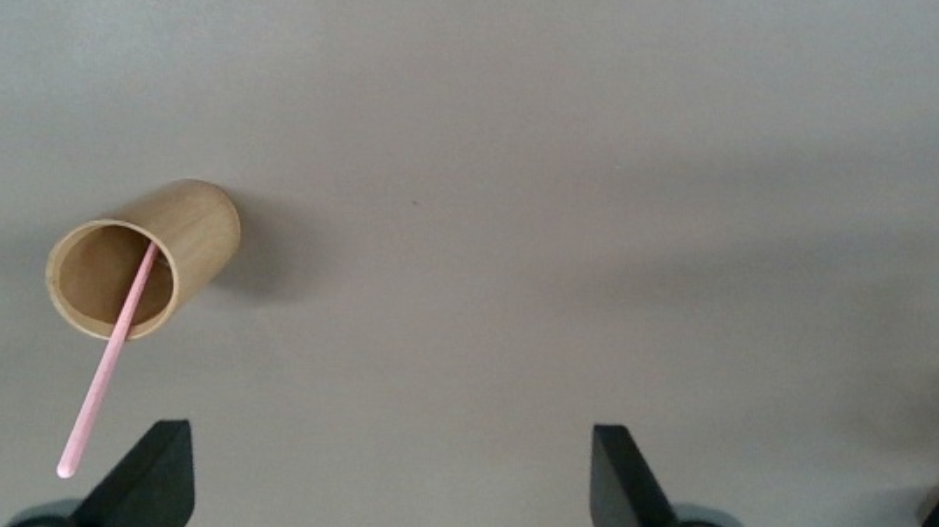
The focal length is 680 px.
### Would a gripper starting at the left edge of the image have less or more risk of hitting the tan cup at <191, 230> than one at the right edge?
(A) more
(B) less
(A)

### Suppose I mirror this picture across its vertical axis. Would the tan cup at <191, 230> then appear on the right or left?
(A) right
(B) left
(A)

